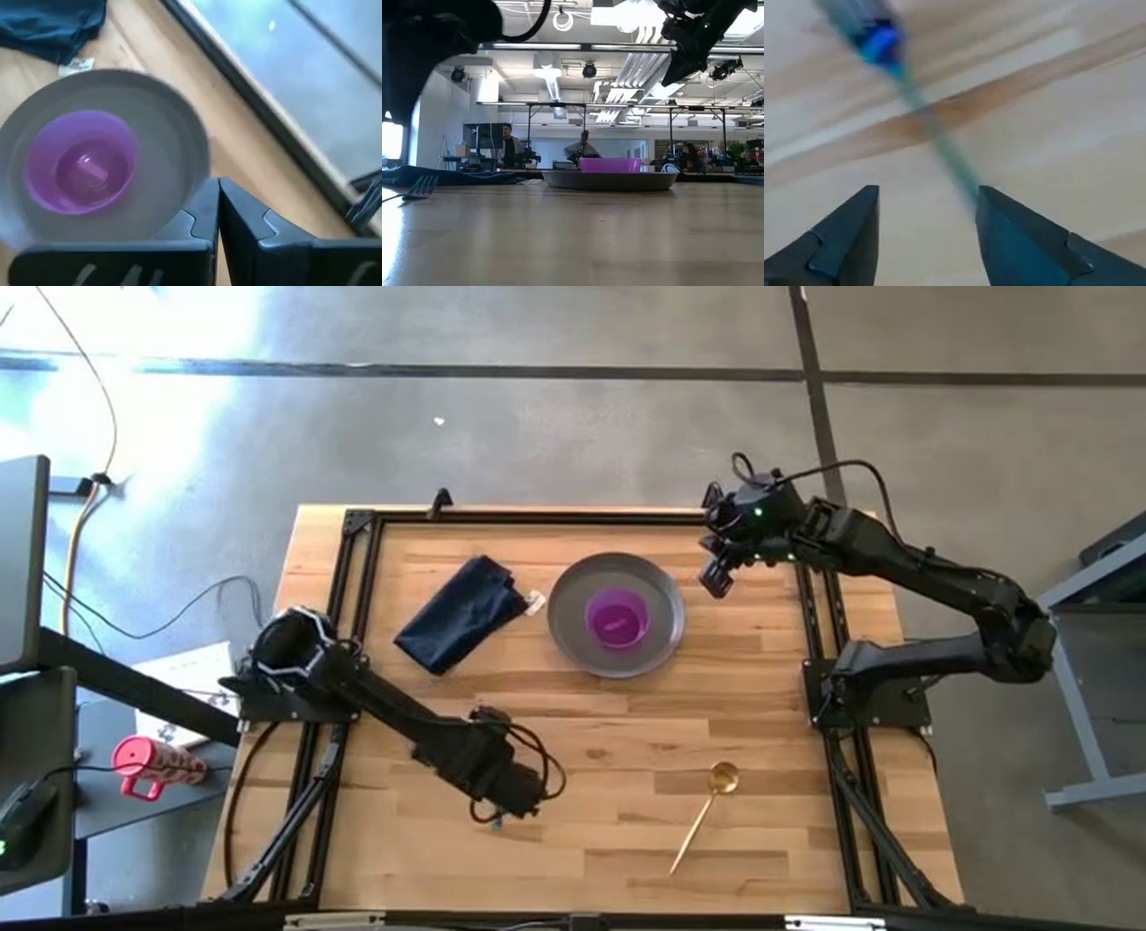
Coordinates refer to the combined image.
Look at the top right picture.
how far ahead of the gripper tips is the teal-handled fork seen at (876, 39) along its axis
[A] 7 centimeters
[B] 4 centimeters
[C] 13 centimeters

A

Determine the left-right offset of the teal-handled fork seen at (876, 39) from the fingertips.
[A] 2 centimeters left
[B] 2 centimeters right

A

